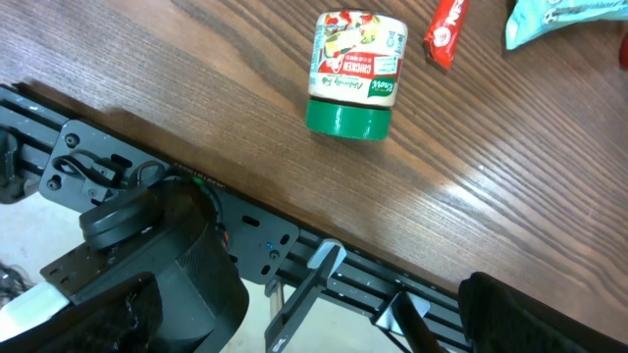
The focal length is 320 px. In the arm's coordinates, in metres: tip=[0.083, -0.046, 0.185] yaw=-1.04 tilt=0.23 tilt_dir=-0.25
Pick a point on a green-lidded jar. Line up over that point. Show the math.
Green-lidded jar: pixel (360, 38)
Spot straight below the gripper: (277, 149)
Gap right in the image ~ 0.052 m
Gap up in the image ~ 0.087 m
Image right, in the arm's axes = (cos(yaw), sin(yaw)) = (cos(-1.04), sin(-1.04)) = (0.506, -0.862)
Image up, in the arm's axes = (-sin(yaw), cos(yaw)) = (0.862, 0.506)
Move = gap right * image right + gap up * image up = 0.052 * (0.506, -0.862) + 0.087 * (0.862, 0.506) = (0.101, -0.001) m
Goal = tip + move = (0.083, -0.046) + (0.101, -0.001) = (0.184, -0.047) m
Distance to move = sqrt(0.101**2 + (-0.001)**2) = 0.101 m
Lined up before moving (within 0.02 m)? 0.101 >= 0.02, so no
